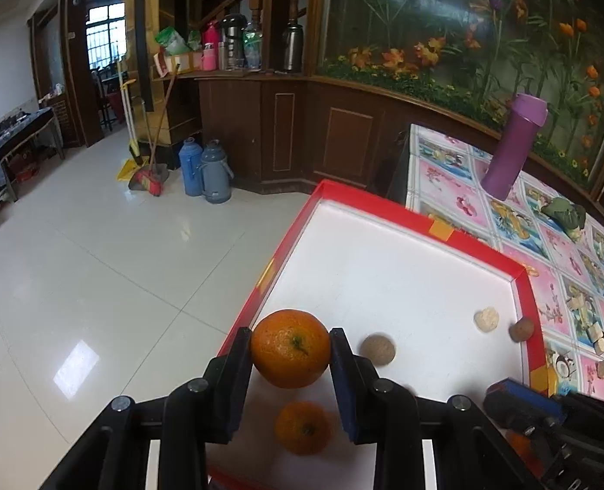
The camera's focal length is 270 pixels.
The distance between the lens and the surface at <427, 432> is 5.7 cm.
Between the surface at <162, 409> and the surface at <262, 314>, the one that lies farther from the camera is the surface at <262, 314>.
The z-distance from the camera to the surface at <446, 204> is 35.1 cm.
The distance from the camera to the surface at <266, 158> is 150.5 cm.
Seen from the camera, the surface at <267, 88> lies further off than the surface at <374, 314> by about 100.3 cm.
The surface at <266, 158> and the surface at <446, 204> sit about 130.7 cm from each other.
